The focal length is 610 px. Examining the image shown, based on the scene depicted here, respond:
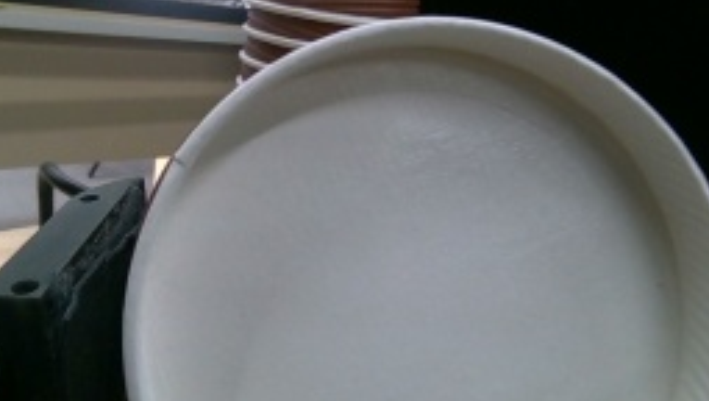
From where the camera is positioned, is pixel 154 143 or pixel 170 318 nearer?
pixel 170 318

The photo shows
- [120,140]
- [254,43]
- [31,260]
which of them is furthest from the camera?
[120,140]

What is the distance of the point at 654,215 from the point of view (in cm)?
8.9

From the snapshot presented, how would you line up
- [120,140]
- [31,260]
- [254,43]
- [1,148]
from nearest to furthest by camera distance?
[31,260] < [254,43] < [1,148] < [120,140]

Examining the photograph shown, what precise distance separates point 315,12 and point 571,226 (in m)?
0.21

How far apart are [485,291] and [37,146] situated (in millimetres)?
1669

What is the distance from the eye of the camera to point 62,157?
1578 millimetres

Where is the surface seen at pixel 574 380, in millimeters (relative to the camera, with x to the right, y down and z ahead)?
(30, 24, 84)

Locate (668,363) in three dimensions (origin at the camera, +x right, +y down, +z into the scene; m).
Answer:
(0.042, 0.022, 0.084)

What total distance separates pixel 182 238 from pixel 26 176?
255.0cm

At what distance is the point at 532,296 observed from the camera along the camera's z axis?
86 mm

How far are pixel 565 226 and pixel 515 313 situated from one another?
14 mm

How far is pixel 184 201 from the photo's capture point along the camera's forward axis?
0.261 feet

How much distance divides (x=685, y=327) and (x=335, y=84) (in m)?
0.06

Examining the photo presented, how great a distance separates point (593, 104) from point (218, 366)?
0.206 feet

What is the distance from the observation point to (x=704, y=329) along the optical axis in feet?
0.27

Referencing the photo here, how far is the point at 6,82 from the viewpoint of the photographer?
1399 mm

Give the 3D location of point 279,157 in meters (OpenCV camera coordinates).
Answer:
(-0.011, -0.006, 0.083)

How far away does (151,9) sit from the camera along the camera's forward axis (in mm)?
1234

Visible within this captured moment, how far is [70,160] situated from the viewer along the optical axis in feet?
5.25

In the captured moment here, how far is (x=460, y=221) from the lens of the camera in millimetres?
86

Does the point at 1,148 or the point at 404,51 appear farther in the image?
the point at 1,148

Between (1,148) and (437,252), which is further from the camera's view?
(1,148)
